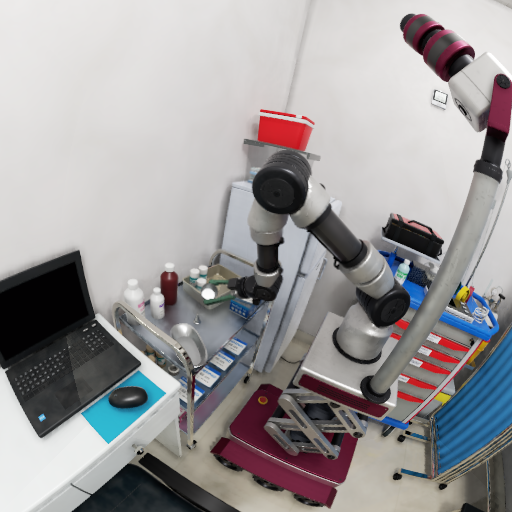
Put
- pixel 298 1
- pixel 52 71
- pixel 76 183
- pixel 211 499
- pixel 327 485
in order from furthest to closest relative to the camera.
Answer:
pixel 298 1 → pixel 327 485 → pixel 76 183 → pixel 211 499 → pixel 52 71

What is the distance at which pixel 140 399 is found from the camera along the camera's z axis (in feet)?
1.659

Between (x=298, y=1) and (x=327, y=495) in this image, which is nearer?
(x=327, y=495)

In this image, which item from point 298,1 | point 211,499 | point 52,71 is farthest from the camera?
point 298,1

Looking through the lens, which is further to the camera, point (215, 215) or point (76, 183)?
point (215, 215)

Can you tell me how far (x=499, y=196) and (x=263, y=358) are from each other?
1806 millimetres

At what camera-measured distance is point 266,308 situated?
1344mm

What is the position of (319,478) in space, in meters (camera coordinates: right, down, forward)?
(0.278, 0.976, 0.760)

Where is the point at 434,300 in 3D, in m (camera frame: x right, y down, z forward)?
(0.335, 0.084, 0.380)

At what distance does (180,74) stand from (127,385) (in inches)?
38.91

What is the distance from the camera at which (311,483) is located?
30.21 inches

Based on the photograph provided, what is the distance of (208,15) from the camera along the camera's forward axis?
1.977ft

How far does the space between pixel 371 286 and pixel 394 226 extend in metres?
0.709

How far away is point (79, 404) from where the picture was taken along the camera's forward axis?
0.435m

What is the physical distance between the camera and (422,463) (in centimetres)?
95.4

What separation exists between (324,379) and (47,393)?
2.380ft

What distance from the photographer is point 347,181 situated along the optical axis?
1.412 m

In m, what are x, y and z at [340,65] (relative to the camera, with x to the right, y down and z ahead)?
(0.523, -1.179, 1.166)

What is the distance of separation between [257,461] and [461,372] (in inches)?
65.73

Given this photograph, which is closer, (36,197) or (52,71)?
(52,71)

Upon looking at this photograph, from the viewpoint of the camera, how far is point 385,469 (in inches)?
37.66

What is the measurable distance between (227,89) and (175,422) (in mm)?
1338

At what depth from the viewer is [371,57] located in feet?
3.471
